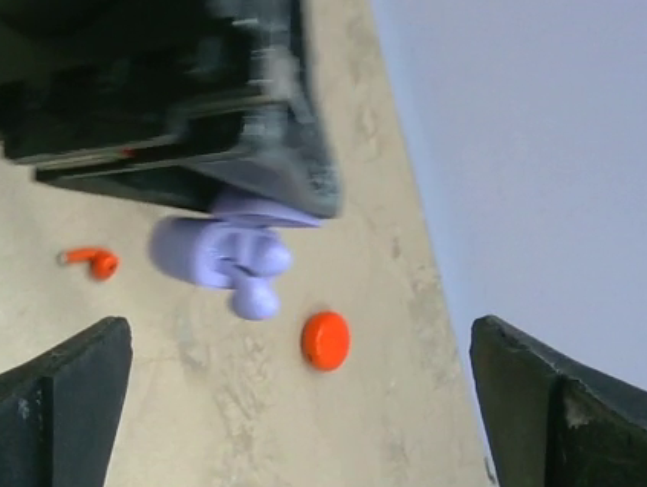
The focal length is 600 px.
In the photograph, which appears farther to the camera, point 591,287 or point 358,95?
point 591,287

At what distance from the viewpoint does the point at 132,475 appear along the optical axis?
353 mm

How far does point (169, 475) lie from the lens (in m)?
0.375

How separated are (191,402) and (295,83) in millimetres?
282

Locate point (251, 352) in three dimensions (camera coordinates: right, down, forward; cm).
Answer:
(-5.3, 8.1, 44.1)

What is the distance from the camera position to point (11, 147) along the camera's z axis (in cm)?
13.0

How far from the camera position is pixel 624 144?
1.833 ft

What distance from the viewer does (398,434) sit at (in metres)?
0.612

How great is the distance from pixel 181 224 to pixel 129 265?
0.641 feet

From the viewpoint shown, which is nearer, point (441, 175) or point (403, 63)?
point (403, 63)

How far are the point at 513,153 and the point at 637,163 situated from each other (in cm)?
11.2

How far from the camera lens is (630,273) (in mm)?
610

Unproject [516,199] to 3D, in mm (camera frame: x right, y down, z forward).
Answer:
(201, -45, 635)

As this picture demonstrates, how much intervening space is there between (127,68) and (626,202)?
57.2cm

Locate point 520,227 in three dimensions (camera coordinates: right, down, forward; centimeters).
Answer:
(21.0, -1.7, 64.7)

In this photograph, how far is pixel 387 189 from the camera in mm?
607

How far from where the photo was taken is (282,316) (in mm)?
469

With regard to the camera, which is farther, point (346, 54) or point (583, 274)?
point (583, 274)

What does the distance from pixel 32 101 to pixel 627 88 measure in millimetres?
538

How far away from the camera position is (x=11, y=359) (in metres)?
0.297

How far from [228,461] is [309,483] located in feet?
0.337

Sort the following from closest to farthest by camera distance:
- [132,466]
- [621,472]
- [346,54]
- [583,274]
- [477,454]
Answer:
[621,472]
[132,466]
[346,54]
[583,274]
[477,454]

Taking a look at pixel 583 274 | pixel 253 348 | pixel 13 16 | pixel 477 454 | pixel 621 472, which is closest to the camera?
pixel 621 472
